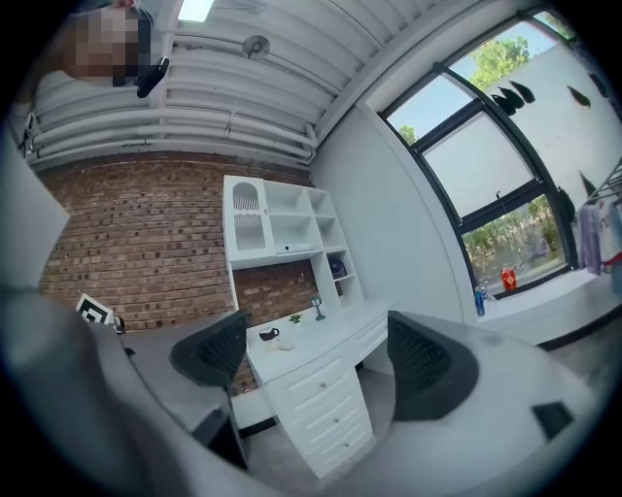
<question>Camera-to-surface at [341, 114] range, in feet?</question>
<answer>4.7</answer>
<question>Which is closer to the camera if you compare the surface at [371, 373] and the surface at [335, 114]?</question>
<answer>surface at [371, 373]</answer>
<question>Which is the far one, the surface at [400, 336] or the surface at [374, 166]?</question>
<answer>surface at [374, 166]</answer>
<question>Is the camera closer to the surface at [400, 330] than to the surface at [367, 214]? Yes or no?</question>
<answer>yes</answer>
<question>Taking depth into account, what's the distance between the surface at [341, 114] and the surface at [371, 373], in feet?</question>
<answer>9.5</answer>
